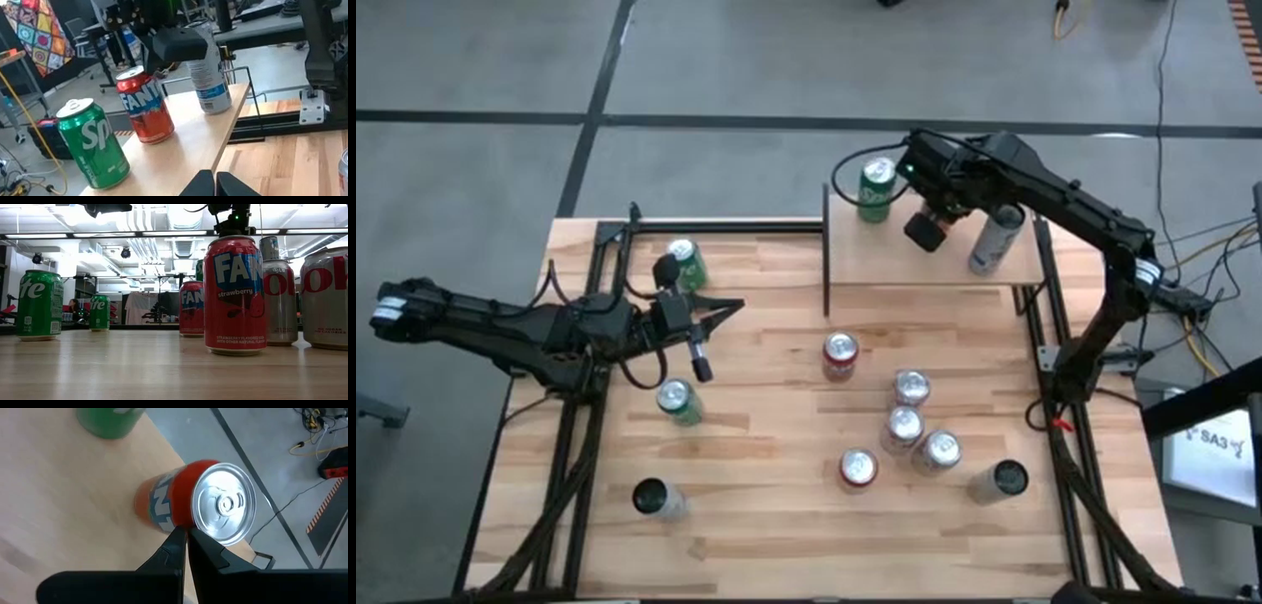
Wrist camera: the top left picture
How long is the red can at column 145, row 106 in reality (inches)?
5.0
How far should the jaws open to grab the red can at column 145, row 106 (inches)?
2.4
